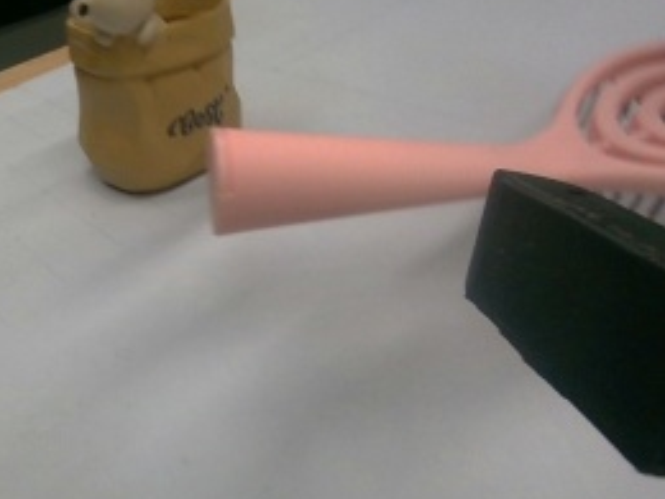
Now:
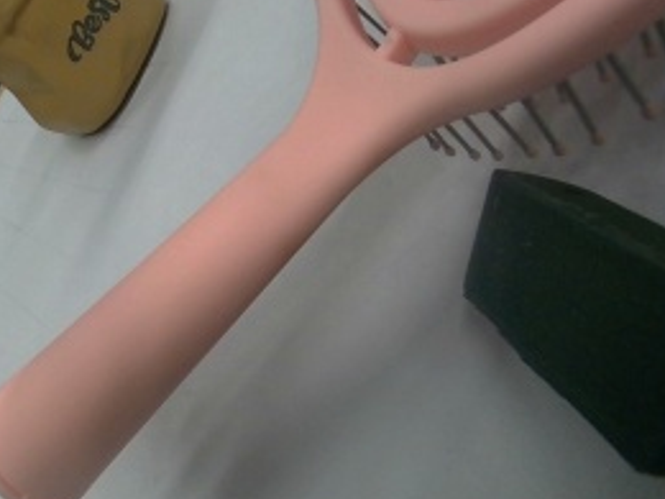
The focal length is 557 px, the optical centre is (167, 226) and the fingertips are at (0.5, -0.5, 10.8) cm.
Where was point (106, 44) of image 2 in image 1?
[195, 141]
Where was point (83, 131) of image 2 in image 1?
[112, 182]
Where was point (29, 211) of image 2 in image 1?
[13, 210]
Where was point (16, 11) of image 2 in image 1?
[164, 71]
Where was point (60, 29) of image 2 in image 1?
[179, 106]
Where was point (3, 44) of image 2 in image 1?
[134, 83]
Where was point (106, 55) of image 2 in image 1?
[190, 147]
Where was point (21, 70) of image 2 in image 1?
[129, 110]
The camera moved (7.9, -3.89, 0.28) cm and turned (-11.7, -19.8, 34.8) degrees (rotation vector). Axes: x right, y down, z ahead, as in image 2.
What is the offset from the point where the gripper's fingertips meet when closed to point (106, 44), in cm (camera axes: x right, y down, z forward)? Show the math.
Same point in image 1: (195, 141)
Lens distortion: small
Corrected for the turn = (195, 141) rotated by (11.7, 19.8, -34.8) degrees = (295, -47)
Parallax in x = 295 − 106 = 189 px
Pixels from centre = 295 − 167 = 128 px
Depth = (focal length × move right − pixels from centre × move ahead) ÷ parallax = (557 × 7.9 − 128 × 0.28) ÷ 189 = (4400.3 − 35.84) ÷ 189 = 4364.46 ÷ 189 = 23.1 cm
Right of the camera = (x − centre x) × depth ÷ focal length = (106 − 167) × 23.1 ÷ 557 = -2.5 cm
Down from the camera = (y − centre y) × depth ÷ focal length = (44 − 226) × 23.1 ÷ 557 = -7.5 cm
From the fingertips = (right, down, depth) − fingertips = (-2.5, -7.5, 23.1) − (0.5, -0.5, 10.8) = (-3.0, -7.0, 12.3) cm
Is that point where the fingertips would close? no
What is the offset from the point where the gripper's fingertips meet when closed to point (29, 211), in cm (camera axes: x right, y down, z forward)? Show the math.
Same point in image 1: (13, 210)
Lens distortion: small
Corrected for the turn = (13, 210) rotated by (11.7, 19.8, -34.8) degrees = (182, 136)
Parallax in x = 182 − 29 = 153 px
Pixels from centre = 182 − 167 = 15 px
Depth = (focal length × move right − pixels from centre × move ahead) ÷ parallax = (557 × 7.9 − 15 × 0.28) ÷ 153 = (4400.3 − 4.2) ÷ 153 = 4396.1 ÷ 153 = 28.7 cm
Right of the camera = (x − centre x) × depth ÷ focal length = (29 − 167) × 28.7 ÷ 557 = -7.1 cm
Down from the camera = (y − centre y) × depth ÷ focal length = (211 − 226) × 28.7 ÷ 557 = -0.8 cm
From the fingertips = (right, down, depth) − fingertips = (-7.1, -0.8, 28.7) − (0.5, -0.5, 10.8) = (-7.6, -0.3, 17.9) cm
Is that point where the fingertips would close? no
